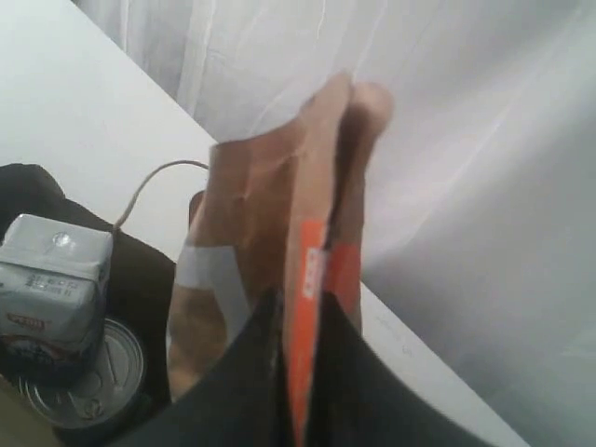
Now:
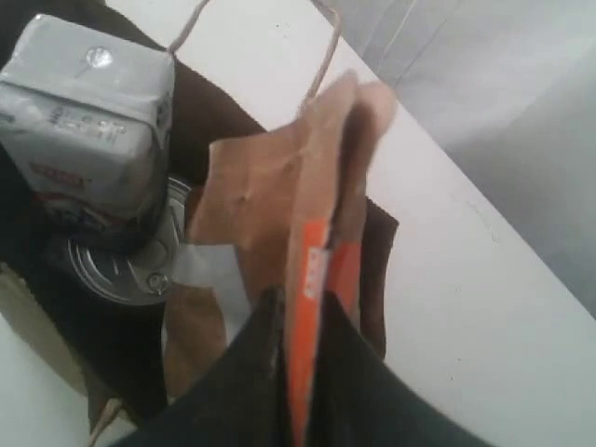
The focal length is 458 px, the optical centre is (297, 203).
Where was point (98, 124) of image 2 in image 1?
[58, 283]
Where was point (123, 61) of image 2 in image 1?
[77, 240]
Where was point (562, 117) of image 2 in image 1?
[441, 242]
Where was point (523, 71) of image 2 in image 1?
[406, 207]
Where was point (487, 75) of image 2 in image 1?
[380, 211]
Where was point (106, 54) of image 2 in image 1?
[66, 236]
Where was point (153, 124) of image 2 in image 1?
[96, 280]
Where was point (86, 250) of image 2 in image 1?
[33, 386]
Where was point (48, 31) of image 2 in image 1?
[27, 224]
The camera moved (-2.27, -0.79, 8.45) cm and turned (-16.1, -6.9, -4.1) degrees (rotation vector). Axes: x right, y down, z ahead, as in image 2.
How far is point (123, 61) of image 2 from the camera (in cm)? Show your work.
Same point in image 1: (77, 240)
Lens distortion: small
Without the rotation = (77, 240) rotated by (16.1, 6.9, 4.1) degrees = (140, 98)
Parallax in y = 98 - 61 = 37 px
Pixels from centre = 98 - 203 = -105 px
Depth = (focal length * move down - pixels from centre * move ahead) / parallax = (458 * (-0.79) - (-105) * 8.45) / 37 = (-361.82 - (-887.25)) / 37 = 525.43 / 37 = 14.2 cm
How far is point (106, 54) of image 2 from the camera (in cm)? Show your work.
Same point in image 1: (66, 236)
Lens distortion: small
Without the rotation = (66, 236) rotated by (16.1, 6.9, 4.1) degrees = (130, 93)
Parallax in y = 93 - 54 = 39 px
Pixels from centre = 93 - 203 = -110 px
Depth = (focal length * move down - pixels from centre * move ahead) / parallax = (458 * (-0.79) - (-110) * 8.45) / 39 = (-361.82 - (-929.5)) / 39 = 567.68 / 39 = 14.6 cm
